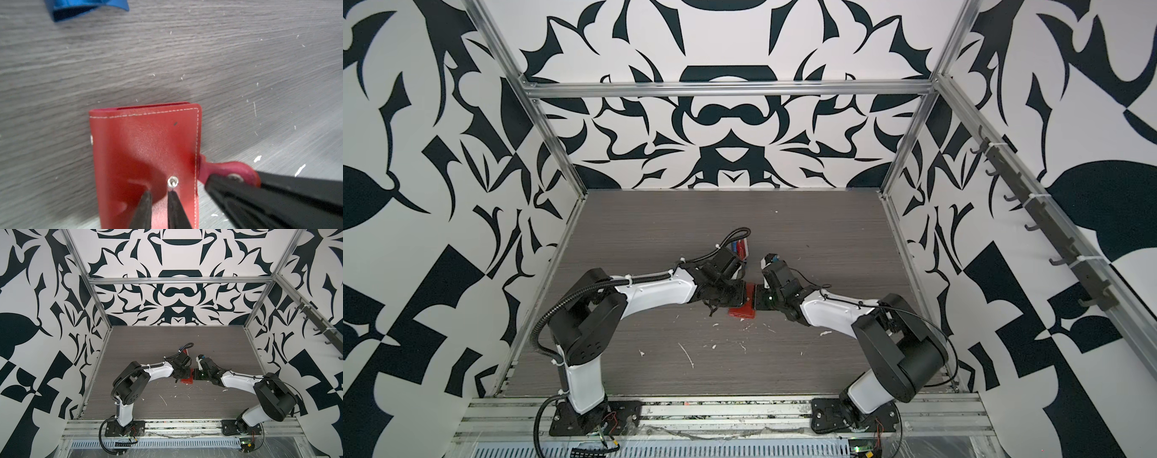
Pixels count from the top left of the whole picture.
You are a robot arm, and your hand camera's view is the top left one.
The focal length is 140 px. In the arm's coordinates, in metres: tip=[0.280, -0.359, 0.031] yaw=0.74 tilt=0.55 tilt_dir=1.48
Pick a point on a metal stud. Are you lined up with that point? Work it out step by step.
Metal stud: pixel (173, 181)
Where the gripper would land: (155, 202)
Offset right in the picture ~ 0.012 m
Offset up in the picture ~ 0.012 m
Picture right, in the arm's axes = (cos(yaw), sin(yaw)) = (cos(0.74), sin(0.74)) = (0.738, 0.674)
Picture up, in the arm's axes = (-sin(yaw), cos(yaw)) = (-0.674, 0.738)
Move = offset right * picture right + offset up * picture up = 0.012 * (0.738, 0.674) + 0.012 * (-0.674, 0.738) = (0.001, 0.017) m
Target = tip + move = (0.280, -0.359) + (0.001, 0.017) = (0.281, -0.342) m
Distance to move = sqrt(0.001**2 + 0.017**2) = 0.017 m
Lined up (within 0.02 m)? 0.017 < 0.02, so yes
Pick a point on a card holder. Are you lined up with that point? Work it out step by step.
Card holder: pixel (143, 147)
Where the gripper would land: (155, 202)
Offset right in the picture ~ -0.008 m
Offset up in the picture ~ 0.037 m
Picture right, in the arm's axes = (cos(yaw), sin(yaw)) = (cos(0.74), sin(0.74)) = (0.738, 0.674)
Picture up, in the arm's axes = (-sin(yaw), cos(yaw)) = (-0.674, 0.738)
Move = offset right * picture right + offset up * picture up = -0.008 * (0.738, 0.674) + 0.037 * (-0.674, 0.738) = (-0.031, 0.022) m
Target = tip + move = (0.280, -0.359) + (-0.031, 0.022) = (0.249, -0.337) m
Distance to move = sqrt((-0.031)**2 + 0.022**2) = 0.038 m
Lined up (within 0.02 m)? 0.038 >= 0.02, so no
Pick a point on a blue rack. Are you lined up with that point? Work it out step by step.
Blue rack: pixel (86, 7)
Where the gripper would land: (155, 202)
Offset right in the picture ~ -0.035 m
Offset up in the picture ~ 0.110 m
Picture right, in the arm's axes = (cos(yaw), sin(yaw)) = (cos(0.74), sin(0.74)) = (0.738, 0.674)
Picture up, in the arm's axes = (-sin(yaw), cos(yaw)) = (-0.674, 0.738)
Move = offset right * picture right + offset up * picture up = -0.035 * (0.738, 0.674) + 0.110 * (-0.674, 0.738) = (-0.100, 0.058) m
Target = tip + move = (0.280, -0.359) + (-0.100, 0.058) = (0.180, -0.301) m
Distance to move = sqrt((-0.100)**2 + 0.058**2) = 0.116 m
Lined up (within 0.02 m)? 0.116 >= 0.02, so no
